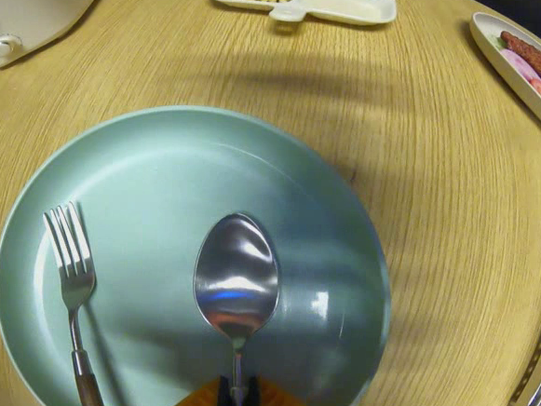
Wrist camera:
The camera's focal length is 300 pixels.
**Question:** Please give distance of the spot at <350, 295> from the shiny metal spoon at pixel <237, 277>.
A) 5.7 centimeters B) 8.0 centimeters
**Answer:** A

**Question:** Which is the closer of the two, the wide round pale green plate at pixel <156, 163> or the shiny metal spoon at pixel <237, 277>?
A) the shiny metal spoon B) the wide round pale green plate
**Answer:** A

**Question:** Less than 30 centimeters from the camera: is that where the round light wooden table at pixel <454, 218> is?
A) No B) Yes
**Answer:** B

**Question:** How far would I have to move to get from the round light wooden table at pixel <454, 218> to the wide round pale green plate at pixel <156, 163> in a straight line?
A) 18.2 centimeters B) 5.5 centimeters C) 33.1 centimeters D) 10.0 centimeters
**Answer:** A

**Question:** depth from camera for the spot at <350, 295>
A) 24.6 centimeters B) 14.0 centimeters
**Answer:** B

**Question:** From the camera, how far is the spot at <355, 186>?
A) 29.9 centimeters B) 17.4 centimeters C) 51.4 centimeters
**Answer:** B

